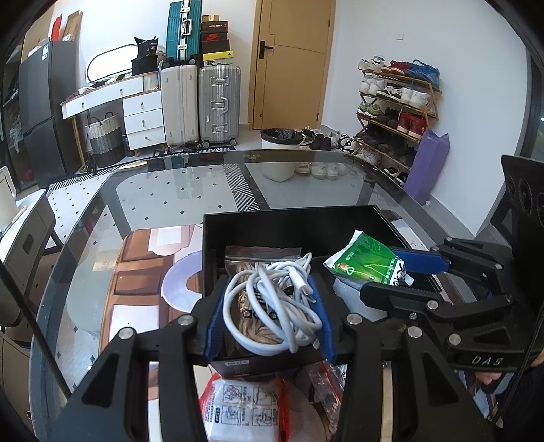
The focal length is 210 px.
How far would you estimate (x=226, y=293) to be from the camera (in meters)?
0.094

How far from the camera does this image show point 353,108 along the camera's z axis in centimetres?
184.0

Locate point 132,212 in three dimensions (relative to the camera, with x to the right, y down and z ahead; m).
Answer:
(-0.224, -0.022, 0.284)

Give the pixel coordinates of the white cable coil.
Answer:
(278, 306)

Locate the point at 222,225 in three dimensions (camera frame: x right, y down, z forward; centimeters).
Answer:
(-4.2, 0.0, 17.8)

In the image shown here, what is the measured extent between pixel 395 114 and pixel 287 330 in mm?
1738

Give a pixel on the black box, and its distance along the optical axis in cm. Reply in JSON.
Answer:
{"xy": [292, 224], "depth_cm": 19.3}

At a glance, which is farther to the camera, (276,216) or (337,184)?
(337,184)

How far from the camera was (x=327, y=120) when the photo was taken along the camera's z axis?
2279 millimetres

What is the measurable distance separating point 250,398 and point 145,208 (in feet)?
0.993

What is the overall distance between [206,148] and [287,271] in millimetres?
1801

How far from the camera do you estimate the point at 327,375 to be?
13.7cm

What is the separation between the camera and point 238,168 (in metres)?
0.429

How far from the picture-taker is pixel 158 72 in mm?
1145

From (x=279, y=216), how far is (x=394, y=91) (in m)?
1.562

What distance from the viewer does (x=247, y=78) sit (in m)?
1.782

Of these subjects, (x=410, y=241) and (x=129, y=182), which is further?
(x=129, y=182)

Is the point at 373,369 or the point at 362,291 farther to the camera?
the point at 362,291

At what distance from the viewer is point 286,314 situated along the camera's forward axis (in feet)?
0.293
